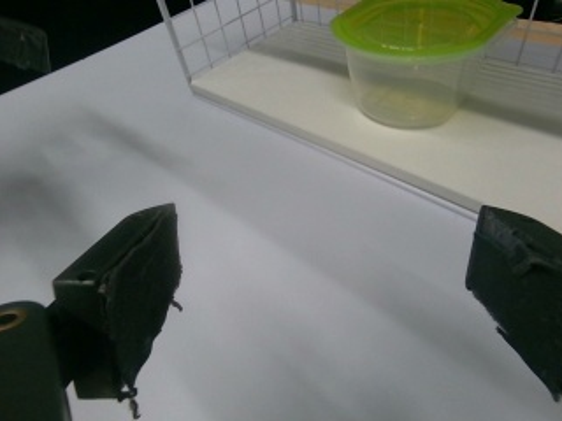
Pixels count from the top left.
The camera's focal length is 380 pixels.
Question: From where this photo was taken, how far away is the container seen at [417, 60] (centimetres)? Tell me briefly.
Answer: From the viewpoint of this photo, the container seen at [417, 60] is 21.1cm away.

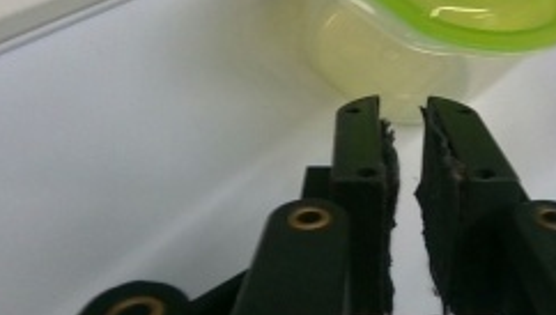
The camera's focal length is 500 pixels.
Question: From where this photo was taken, how far away is the point at [228, 164] (centimetres)? Tell me briefly.
Answer: From the viewpoint of this photo, the point at [228, 164] is 17.0cm away.

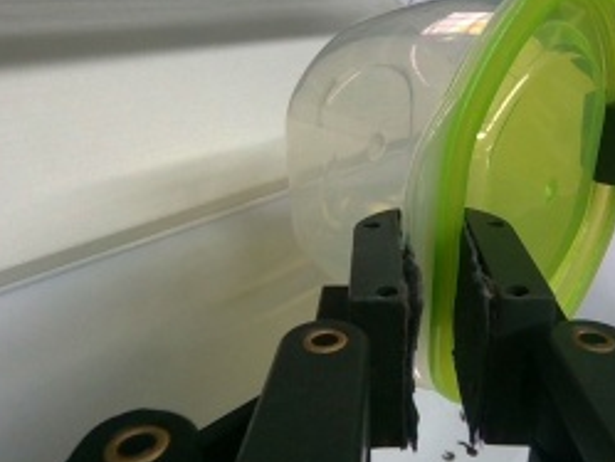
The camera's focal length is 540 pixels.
Question: From where this photo was taken, how far away is the lime-green lid seen at [527, 176] (centimetres)? Tell me briefly.
Answer: From the viewpoint of this photo, the lime-green lid seen at [527, 176] is 14.0cm away.

